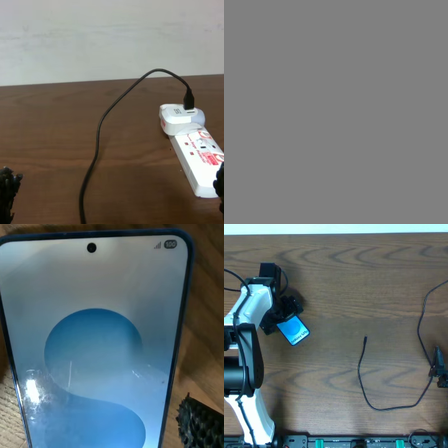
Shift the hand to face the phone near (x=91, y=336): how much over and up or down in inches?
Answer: 0.2 to the right, 1.3 up
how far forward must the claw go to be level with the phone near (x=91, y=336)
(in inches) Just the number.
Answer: 0.4
